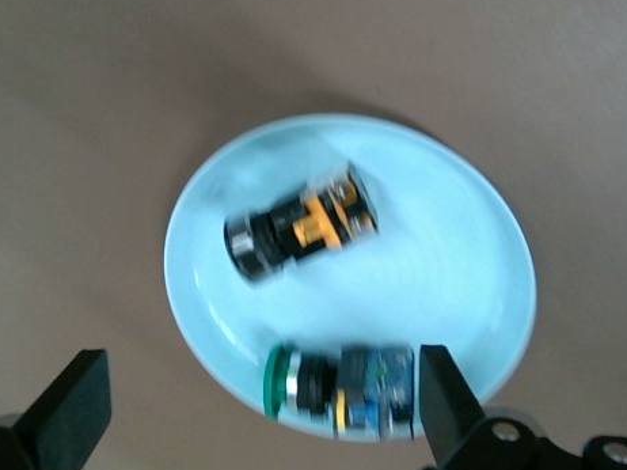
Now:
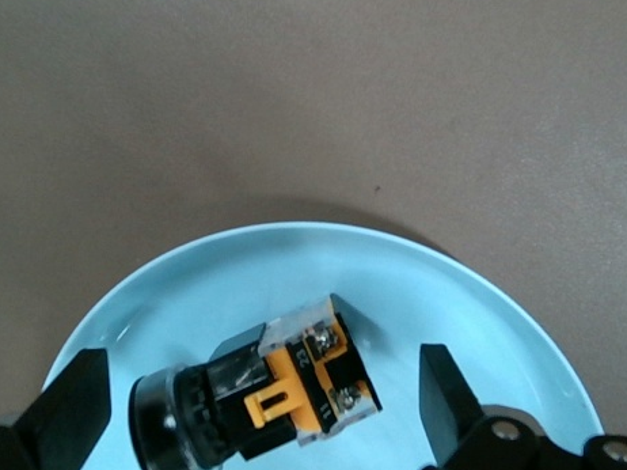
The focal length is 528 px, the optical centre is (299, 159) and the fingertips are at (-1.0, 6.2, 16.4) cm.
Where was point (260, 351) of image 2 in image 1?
[301, 200]
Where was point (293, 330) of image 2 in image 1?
[322, 188]
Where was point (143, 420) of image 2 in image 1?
[233, 240]
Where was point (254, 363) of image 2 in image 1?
[298, 207]
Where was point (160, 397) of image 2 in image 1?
[242, 228]
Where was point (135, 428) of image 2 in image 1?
[229, 244]
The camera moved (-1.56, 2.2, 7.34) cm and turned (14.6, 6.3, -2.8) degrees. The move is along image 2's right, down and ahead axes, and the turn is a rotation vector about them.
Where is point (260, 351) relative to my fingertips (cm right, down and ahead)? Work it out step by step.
Same point in image 1: (301, 200)
Lens distortion: small
Without the rotation = (301, 200) rotated by (-14.6, -6.3, 2.8) degrees = (235, 341)
Parallax in x = 235 - 260 = -25 px
Pixels from centre = 235 - 299 = -64 px
Depth = (focal length × move right - pixels from centre × move ahead) / parallax = (528 × (-1.56) - (-64) × 7.34) / (-25) = (-823.68 - (-469.76)) / (-25) = -353.92 / (-25) = 14.2 cm
Right of the camera = (x - centre x) × depth / focal length = (260 - 299) × 14.2 / 528 = -1.0 cm
Down from the camera = (y - centre y) × depth / focal length = (351 - 159) × 14.2 / 528 = 5.2 cm
Offset = (right, down, depth) - fingertips = (-1.0, 5.2, 14.2) - (-1.0, 6.2, 16.4) = (0.0, -1.0, -2.2) cm
Between the fingers? maybe
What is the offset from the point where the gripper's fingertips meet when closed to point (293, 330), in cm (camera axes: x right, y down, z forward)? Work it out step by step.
Same point in image 1: (322, 188)
Lens distortion: small
Without the rotation = (322, 188) rotated by (-14.6, -6.3, 2.8) degrees = (258, 328)
Parallax in x = 258 - 293 = -35 px
Pixels from centre = 258 - 299 = -41 px
Depth = (focal length × move right - pixels from centre × move ahead) / parallax = (528 × (-1.56) - (-41) × 7.34) / (-35) = (-823.68 - (-300.94)) / (-35) = -522.74 / (-35) = 14.9 cm
Right of the camera = (x - centre x) × depth / focal length = (293 - 299) × 14.9 / 528 = -0.2 cm
Down from the camera = (y - centre y) × depth / focal length = (330 - 159) × 14.9 / 528 = 4.8 cm
Offset = (right, down, depth) - fingertips = (-0.2, 4.8, 14.9) - (-1.0, 6.2, 16.4) = (0.8, -1.4, -1.5) cm
Between the fingers? maybe
